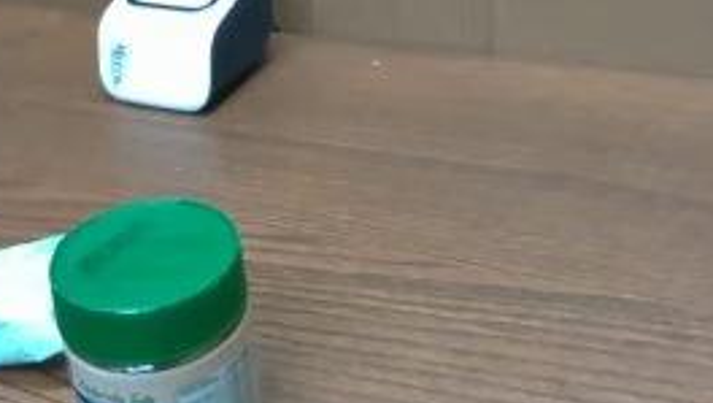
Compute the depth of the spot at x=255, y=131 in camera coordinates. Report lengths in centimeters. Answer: 55.8 cm
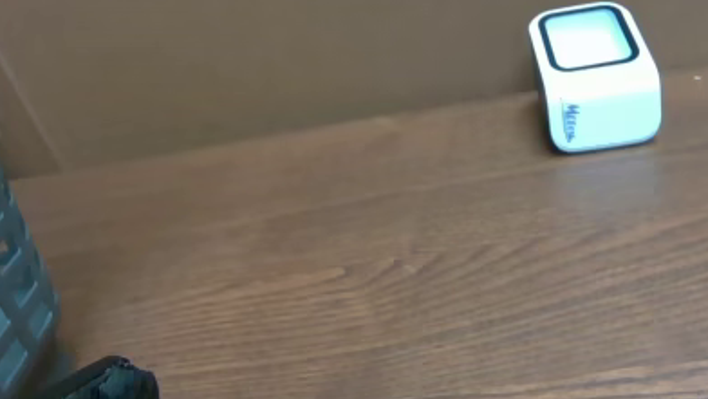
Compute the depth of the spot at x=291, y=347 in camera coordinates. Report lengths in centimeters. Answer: 36.0 cm
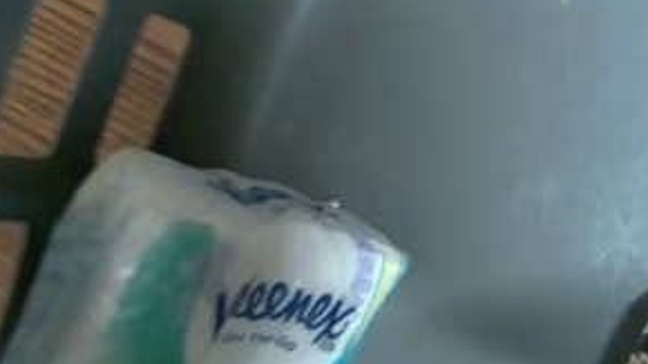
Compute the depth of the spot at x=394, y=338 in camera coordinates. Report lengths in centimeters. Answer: 13.2 cm
